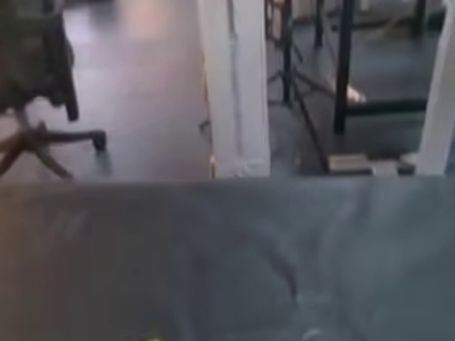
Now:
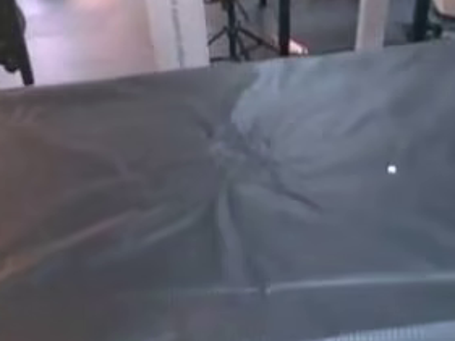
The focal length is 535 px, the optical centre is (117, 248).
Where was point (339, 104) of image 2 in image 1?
out of view
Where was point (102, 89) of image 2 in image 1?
[162, 196]
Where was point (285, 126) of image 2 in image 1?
[396, 286]
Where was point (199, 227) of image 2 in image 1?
out of view
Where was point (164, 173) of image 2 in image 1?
out of view
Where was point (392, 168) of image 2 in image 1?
out of view
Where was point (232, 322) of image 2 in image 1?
out of view
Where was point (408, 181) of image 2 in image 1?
out of view
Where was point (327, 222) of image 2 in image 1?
out of view
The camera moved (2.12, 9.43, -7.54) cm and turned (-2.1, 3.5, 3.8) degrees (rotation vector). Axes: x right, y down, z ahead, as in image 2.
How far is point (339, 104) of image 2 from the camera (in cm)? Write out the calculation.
In image 1: out of view, so can't triangulate
Estimated depth ≈ 42.1 cm
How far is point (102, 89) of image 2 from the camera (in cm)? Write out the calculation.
In image 1: (162, 196)
Lens distortion: small
With the camera's turn undone = (162, 196) rotated by (2.1, -3.5, -3.8) degrees = (125, 175)
Disparity in y = 175 - 89 = 86 px
Pixels from centre = 175 - 248 = -73 px
Depth = (focal length · move down - pixels from centre · move ahead) / disparity = (535 · 9.43 - (-73) · (-7.54)) / 86 = (5045.05 - 550.42) / 86 = 4494.63 / 86 = 52.3 cm
